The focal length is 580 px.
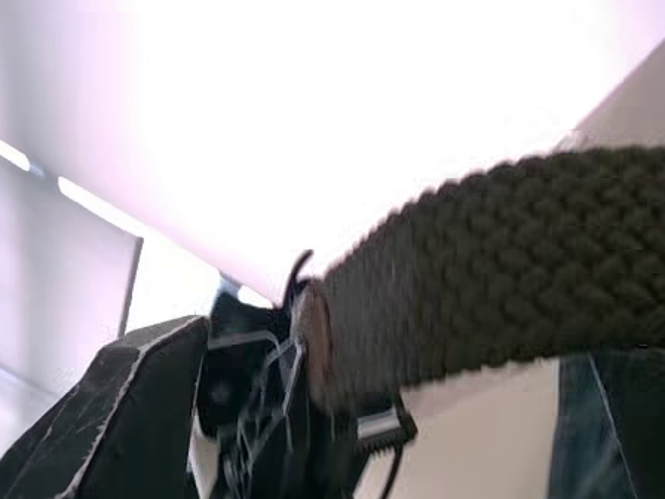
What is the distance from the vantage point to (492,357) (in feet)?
0.242

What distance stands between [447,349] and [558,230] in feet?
0.069

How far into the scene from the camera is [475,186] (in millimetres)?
75

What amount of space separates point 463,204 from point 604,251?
1.9 cm

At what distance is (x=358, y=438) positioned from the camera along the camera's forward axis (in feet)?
0.650

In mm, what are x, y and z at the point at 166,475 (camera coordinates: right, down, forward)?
(-22, 31, 79)

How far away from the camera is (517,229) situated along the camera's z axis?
0.225ft

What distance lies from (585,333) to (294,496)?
0.145 metres

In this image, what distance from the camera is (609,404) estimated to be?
9.3 centimetres

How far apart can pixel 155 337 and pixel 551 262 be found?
0.056 m

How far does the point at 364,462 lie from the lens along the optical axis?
0.674 feet

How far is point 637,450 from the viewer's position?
8.4cm

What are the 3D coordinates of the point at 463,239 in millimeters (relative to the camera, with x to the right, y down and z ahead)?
(17, -1, 76)

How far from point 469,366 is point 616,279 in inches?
0.84

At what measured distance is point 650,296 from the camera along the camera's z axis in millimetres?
64

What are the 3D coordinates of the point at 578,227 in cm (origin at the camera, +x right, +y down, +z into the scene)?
(2.9, -0.3, 6.7)

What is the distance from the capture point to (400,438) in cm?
21.0
